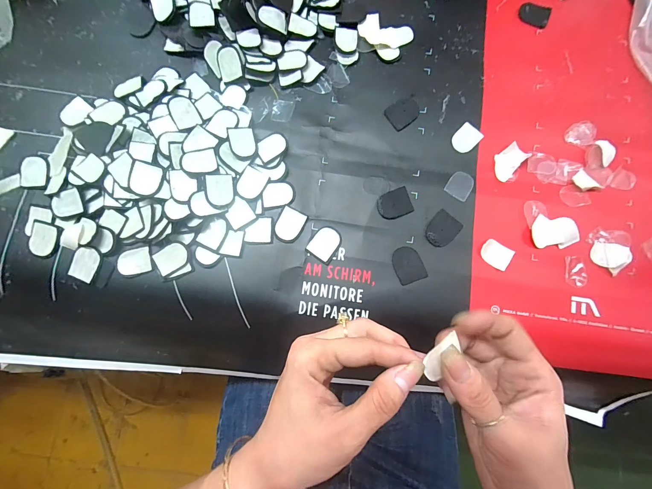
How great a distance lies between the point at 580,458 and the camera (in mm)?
992

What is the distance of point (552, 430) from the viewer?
172 millimetres

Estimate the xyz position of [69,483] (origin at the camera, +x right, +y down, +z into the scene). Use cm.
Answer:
(-75.8, 70.6, 87.8)

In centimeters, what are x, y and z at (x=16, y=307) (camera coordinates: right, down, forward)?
(-31.1, 6.3, 29.8)

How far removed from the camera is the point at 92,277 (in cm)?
27.8

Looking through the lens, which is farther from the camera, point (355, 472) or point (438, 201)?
point (355, 472)

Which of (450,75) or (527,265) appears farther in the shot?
(450,75)

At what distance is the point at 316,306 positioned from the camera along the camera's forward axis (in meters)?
0.28

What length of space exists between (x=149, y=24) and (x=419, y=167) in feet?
1.09

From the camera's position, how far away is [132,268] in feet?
0.92

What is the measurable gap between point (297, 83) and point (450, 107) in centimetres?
16.5

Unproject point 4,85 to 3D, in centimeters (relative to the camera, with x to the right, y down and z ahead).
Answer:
(-33.3, -16.5, 30.7)

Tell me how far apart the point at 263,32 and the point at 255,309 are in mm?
288

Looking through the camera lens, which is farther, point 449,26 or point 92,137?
point 449,26

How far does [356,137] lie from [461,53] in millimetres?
153

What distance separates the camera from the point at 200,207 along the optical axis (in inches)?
11.01

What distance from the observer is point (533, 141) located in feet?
1.02

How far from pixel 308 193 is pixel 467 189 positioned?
0.529 ft

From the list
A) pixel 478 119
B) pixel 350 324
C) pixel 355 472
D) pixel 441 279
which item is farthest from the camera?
pixel 355 472

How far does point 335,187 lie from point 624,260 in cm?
28.5

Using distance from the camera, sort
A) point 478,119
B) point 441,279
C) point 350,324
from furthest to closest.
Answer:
point 478,119, point 441,279, point 350,324

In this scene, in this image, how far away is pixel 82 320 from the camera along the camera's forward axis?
309 mm

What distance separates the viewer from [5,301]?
0.29 meters
